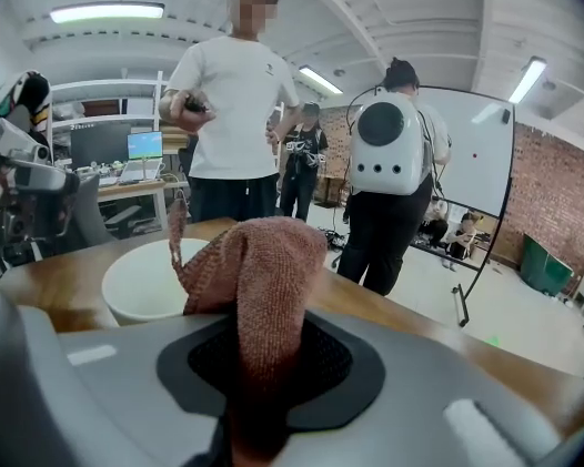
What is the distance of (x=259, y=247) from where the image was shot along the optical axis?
80 millimetres

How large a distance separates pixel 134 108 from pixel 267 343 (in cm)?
321.5

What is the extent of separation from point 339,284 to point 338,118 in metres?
4.552

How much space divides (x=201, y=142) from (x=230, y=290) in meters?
0.601

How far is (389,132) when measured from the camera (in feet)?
1.687

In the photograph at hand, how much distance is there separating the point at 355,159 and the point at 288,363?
2.372 feet

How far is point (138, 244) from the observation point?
28.0 cm

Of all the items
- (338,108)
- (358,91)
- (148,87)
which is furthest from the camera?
(338,108)

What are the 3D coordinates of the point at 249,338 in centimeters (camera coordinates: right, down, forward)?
(-2.1, 5.5, 7.8)

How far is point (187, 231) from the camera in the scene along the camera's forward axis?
364 mm

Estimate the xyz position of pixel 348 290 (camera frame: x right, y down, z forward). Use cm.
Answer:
(8.9, 8.9, 25.6)

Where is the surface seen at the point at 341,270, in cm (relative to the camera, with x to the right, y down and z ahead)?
(33.9, 25.1, 113.1)

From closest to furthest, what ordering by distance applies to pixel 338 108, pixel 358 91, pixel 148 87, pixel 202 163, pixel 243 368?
pixel 243 368 < pixel 202 163 < pixel 148 87 < pixel 358 91 < pixel 338 108

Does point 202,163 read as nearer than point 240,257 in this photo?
No

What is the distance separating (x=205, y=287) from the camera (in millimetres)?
87

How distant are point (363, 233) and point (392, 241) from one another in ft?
0.570

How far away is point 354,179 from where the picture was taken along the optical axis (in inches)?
26.54

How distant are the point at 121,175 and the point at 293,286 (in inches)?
68.34

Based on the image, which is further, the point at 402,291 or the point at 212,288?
the point at 402,291

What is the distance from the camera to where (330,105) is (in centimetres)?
357.6

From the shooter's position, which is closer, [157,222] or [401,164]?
[401,164]

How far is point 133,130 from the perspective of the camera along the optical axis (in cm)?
148.7

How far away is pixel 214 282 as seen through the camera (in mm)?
87
